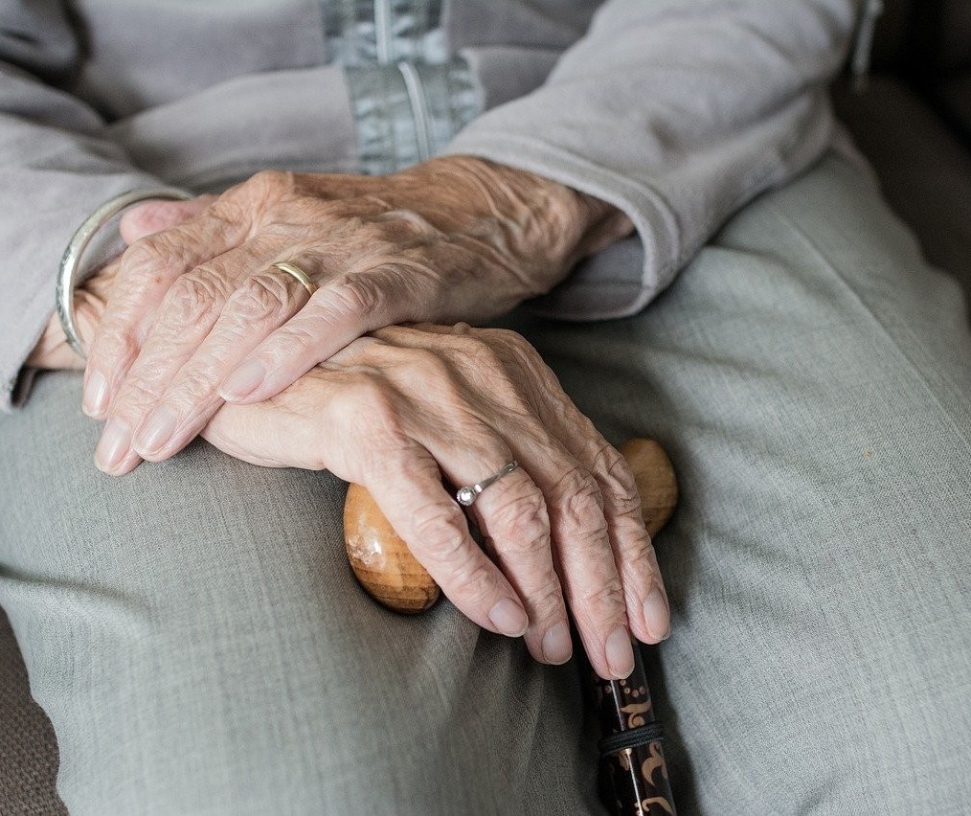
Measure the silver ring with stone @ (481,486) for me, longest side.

2.0 centimeters

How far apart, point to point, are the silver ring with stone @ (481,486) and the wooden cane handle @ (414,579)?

3.3 centimeters

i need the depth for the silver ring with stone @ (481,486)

39.5 centimeters

